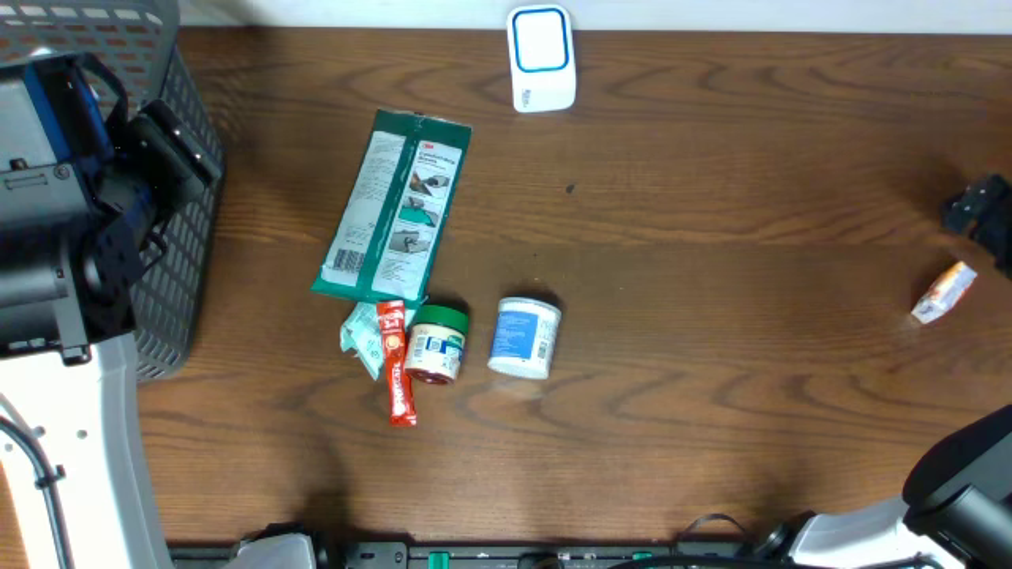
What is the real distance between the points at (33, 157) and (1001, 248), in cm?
80.5
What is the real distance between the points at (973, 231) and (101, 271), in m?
0.754
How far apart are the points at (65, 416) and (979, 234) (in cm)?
77.4
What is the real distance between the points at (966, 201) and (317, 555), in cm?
73.0
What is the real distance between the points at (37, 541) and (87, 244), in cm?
14.7
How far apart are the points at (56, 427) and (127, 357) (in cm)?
4.8
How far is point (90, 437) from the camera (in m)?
0.351
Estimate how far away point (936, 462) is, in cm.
49.6
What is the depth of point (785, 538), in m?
0.708
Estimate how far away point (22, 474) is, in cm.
34.9
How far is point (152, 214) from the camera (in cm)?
48.0
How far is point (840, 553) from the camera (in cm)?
61.2
